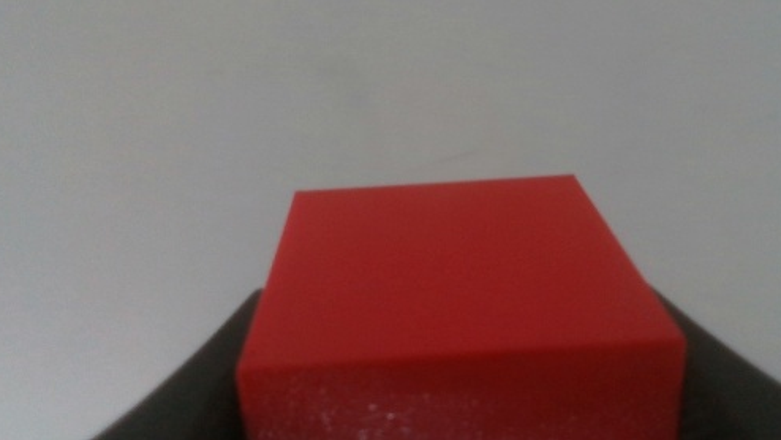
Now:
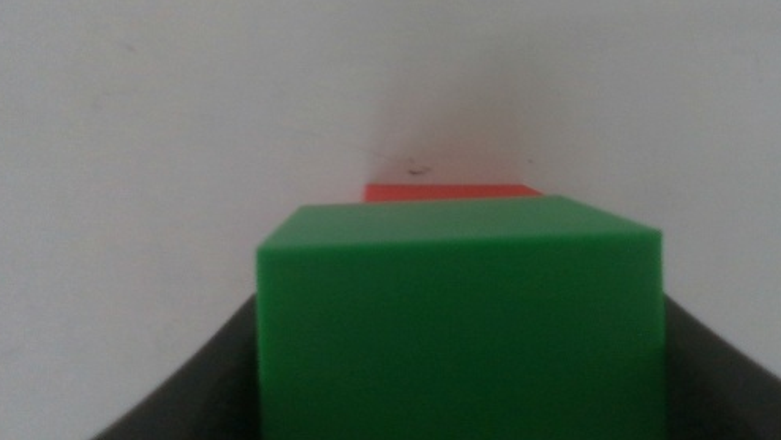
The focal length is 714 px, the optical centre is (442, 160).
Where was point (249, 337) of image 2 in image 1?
on the gripper
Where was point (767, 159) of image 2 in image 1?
out of view
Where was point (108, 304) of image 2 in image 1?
[577, 111]
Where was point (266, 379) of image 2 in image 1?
on the gripper
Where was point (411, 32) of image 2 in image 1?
out of view
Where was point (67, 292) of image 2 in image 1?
[540, 94]
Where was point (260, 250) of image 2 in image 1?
moved
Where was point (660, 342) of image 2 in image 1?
on the gripper
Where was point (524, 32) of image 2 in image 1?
out of view
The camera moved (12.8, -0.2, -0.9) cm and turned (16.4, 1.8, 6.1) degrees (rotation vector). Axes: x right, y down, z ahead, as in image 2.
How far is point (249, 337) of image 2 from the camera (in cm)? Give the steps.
In image 1: it moves with the camera, so can't triangulate
Depth by eye ~ 9.7 cm
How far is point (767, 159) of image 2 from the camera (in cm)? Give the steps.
In image 1: out of view, so can't triangulate
Depth by eye ~ 21.9 cm
